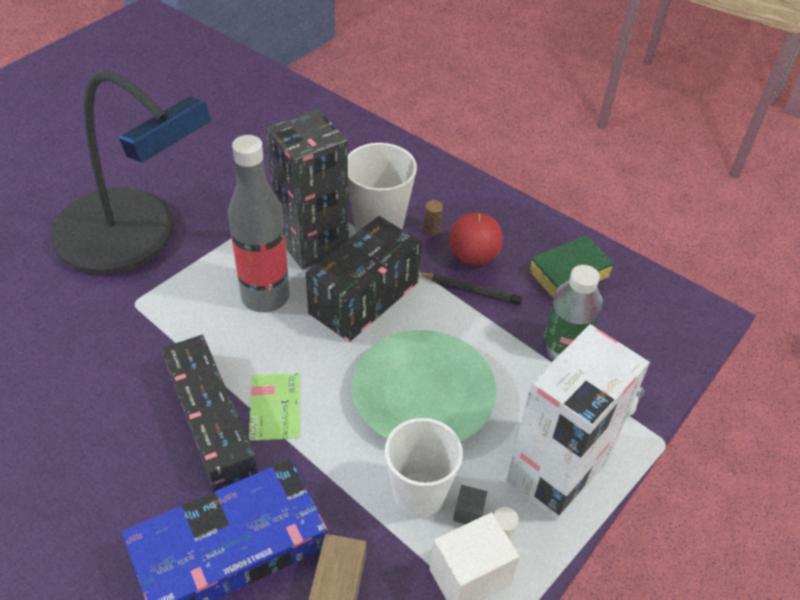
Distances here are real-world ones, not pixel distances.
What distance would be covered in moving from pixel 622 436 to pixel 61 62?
40.32 inches

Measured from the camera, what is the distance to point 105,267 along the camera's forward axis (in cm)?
106.3

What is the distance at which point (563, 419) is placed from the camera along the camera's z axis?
0.770 metres

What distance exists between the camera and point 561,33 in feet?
9.037

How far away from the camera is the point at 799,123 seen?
248.8 centimetres

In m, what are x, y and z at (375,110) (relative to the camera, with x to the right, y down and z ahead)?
(-0.069, -0.536, 2.456)

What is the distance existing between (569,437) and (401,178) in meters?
0.464

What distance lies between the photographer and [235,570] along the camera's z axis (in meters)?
0.792

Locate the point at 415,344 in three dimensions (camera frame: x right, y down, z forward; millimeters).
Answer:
(18, 51, 1004)

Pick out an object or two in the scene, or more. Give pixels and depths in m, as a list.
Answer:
- box (227, 537): 0.812 m

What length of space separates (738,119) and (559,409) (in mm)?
2009

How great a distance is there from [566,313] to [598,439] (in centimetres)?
18.4

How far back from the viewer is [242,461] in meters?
0.868

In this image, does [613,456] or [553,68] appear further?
[553,68]

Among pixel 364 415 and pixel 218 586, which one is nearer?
pixel 218 586

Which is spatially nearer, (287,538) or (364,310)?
(287,538)

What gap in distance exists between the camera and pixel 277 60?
8.285 ft

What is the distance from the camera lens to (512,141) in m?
2.386
